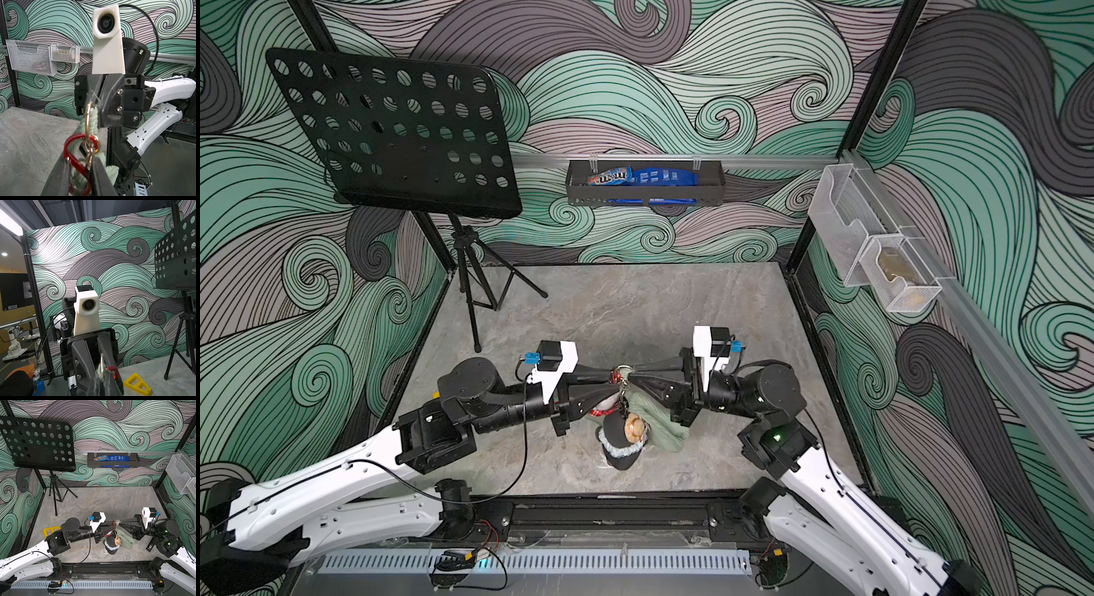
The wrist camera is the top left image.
Operator: Find the distance between the red carabiner at [73, 153] and the camera. Answer in a sentence.
Robot: The red carabiner at [73, 153] is at a depth of 3.4 in.
Operator: Give me the depth of point [128, 119]. Answer in a sentence.
Robot: From the look of it, point [128, 119] is 6.4 in from the camera.
Operator: Going by depth from the camera, is point [49, 106] the nearer one relative to point [169, 15]? Answer yes or no.
Robot: No
Operator: between point [174, 27] and point [139, 119] which is further from camera
Answer in a sentence.
Robot: In terms of distance to the camera, between point [174, 27] and point [139, 119] the larger belongs to point [174, 27].
Operator: So how far away from us is point [42, 17] in this picture? Answer in a sentence.
Robot: Along the camera's viewing axis, point [42, 17] is 22.5 in out.
Operator: What's the depth of point [13, 130] in this frame? Answer in a sentence.
Robot: From the look of it, point [13, 130] is 22.3 in from the camera.
